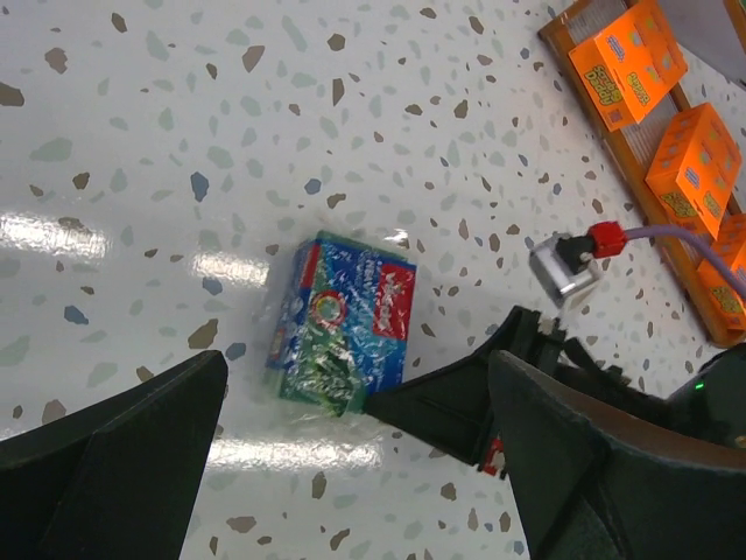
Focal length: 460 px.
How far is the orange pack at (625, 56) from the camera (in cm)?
52.1
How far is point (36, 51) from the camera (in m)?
0.292
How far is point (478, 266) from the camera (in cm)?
45.1
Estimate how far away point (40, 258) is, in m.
0.283
